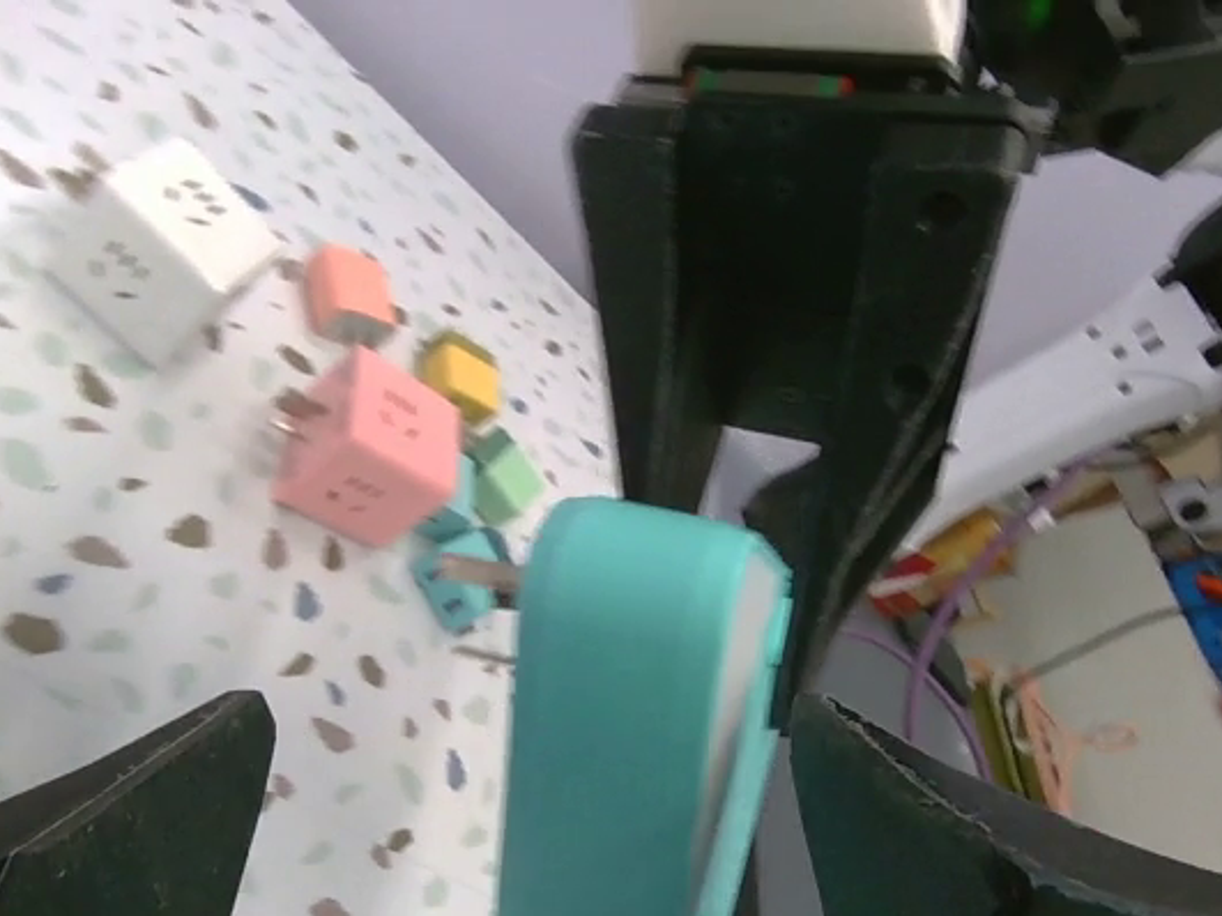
Q: Can you confirm whether the white socket cube at (x=164, y=242) is narrower than 11 centimeters? True or false?
A: true
Q: So the gripper opens to 10 centimeters. Is the pink cube at (x=369, y=466) too wide for it? True or false?
A: false
Q: To be placed on the white socket cube at (x=164, y=242), does the pink cube at (x=369, y=466) have to go down or up in the frame?
A: up
Q: Would the white socket cube at (x=164, y=242) have to shift to the right or to the left to be centred horizontally in the shot?
A: right
Q: Pick the pink cube at (x=369, y=466) as your reference: is the white socket cube at (x=164, y=242) to the left or to the right in the frame?
A: left
